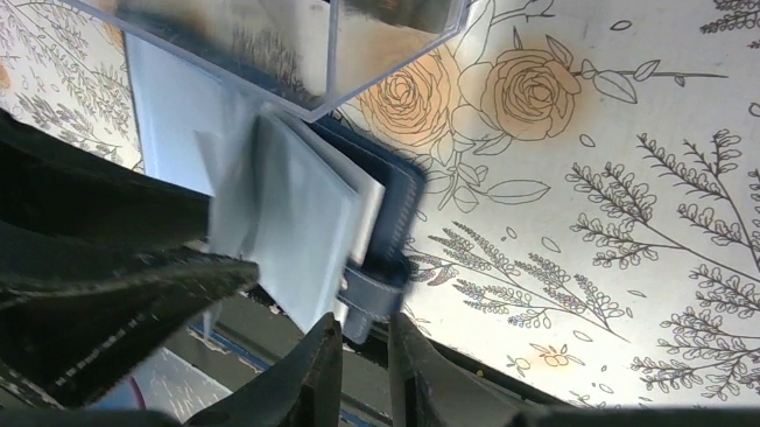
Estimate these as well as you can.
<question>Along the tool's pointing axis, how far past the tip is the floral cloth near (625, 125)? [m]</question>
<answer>approximately 0.029 m</answer>
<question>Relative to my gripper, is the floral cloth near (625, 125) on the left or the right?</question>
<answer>right</answer>
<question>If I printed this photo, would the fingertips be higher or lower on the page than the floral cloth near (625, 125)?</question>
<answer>lower</answer>
